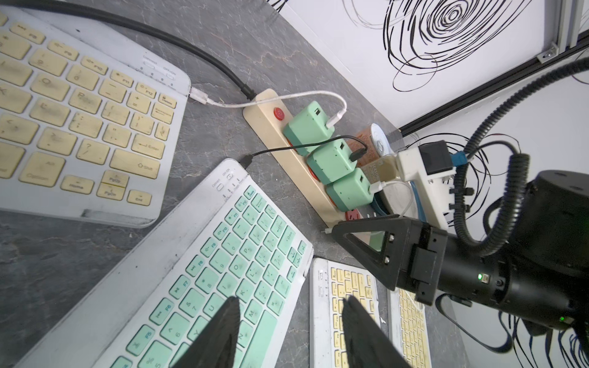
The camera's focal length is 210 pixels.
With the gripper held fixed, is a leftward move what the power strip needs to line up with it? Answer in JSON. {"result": false}
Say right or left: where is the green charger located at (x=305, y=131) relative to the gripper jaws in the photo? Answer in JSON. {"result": "right"}
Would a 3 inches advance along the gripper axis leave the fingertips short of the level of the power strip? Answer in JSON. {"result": true}
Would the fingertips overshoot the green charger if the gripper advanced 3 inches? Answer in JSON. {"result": false}
